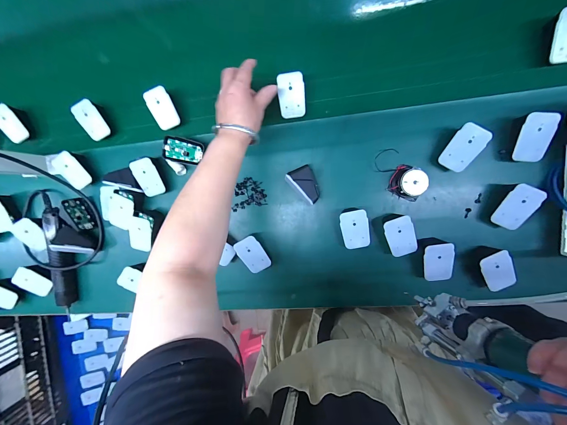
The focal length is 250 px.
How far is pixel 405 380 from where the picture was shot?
241mm

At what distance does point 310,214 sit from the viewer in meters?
0.48

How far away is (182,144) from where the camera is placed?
46.6 centimetres

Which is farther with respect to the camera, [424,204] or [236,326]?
[236,326]

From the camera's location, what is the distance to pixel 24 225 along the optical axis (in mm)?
524

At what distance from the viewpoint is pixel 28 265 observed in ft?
1.68

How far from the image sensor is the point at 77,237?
1.662 ft

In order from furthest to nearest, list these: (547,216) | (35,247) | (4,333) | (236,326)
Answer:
(236,326) > (4,333) > (35,247) > (547,216)

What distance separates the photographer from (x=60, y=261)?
522 mm

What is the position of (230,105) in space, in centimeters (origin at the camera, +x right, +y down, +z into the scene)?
(-7.3, -14.7, 34.9)

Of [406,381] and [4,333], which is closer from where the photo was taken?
[406,381]

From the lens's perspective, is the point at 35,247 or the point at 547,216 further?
the point at 35,247

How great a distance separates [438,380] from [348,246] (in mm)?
225

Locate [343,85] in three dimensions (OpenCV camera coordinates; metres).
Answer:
(0.109, -0.231, 0.461)

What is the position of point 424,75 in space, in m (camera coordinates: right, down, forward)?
(0.254, -0.246, 0.458)

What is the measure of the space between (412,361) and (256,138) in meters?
0.34

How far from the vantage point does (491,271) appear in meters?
0.41

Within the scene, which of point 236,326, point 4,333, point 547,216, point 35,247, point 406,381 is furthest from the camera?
point 236,326

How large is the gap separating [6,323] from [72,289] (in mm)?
421

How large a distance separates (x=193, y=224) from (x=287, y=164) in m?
0.24

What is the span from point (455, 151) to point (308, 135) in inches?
9.41

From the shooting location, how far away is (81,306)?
555 millimetres

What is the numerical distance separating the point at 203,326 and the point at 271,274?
274 mm
